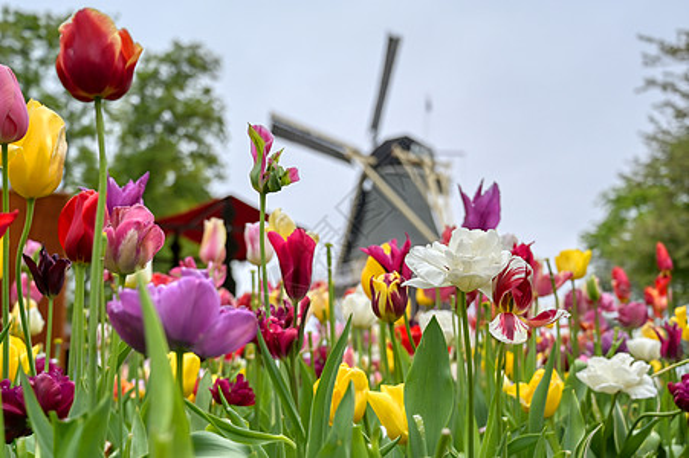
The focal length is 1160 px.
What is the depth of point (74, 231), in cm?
101.6
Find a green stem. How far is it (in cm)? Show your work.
Position in the image: (97, 254)
Edge pixels: (93, 406), (100, 98)
Size in the image = sqrt((100 - 93)^2 + (406 - 98)^2) = 308 px
Real size: about 25.2 cm
Depth = focal length * real size / size in the image = 1160 * 25.2 / 308 = 94.9 cm
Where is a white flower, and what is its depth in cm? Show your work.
Position in the image: (459, 261)
Edge pixels: (411, 269), (509, 252)
Size in the image = sqrt((509 - 411)^2 + (269 - 252)^2) = 99 px
Real size: about 8.7 cm
Depth = focal length * real size / size in the image = 1160 * 8.7 / 99 = 101.9 cm
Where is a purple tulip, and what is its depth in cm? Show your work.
Position in the image: (185, 318)
Edge pixels: (107, 307), (255, 327)
Size in the image = sqrt((255 - 107)^2 + (327 - 307)^2) = 149 px
Real size: about 10.9 cm
Depth = focal length * real size / size in the image = 1160 * 10.9 / 149 = 84.9 cm
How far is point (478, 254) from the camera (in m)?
1.02
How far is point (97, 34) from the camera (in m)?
0.93
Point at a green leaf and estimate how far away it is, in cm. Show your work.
Position in the image: (239, 431)
Edge pixels: (187, 406), (295, 448)
Size in the image = sqrt((295 - 187)^2 + (448 - 406)^2) = 116 px
Real size: about 9.6 cm
Depth = focal length * real size / size in the image = 1160 * 9.6 / 116 = 96.0 cm
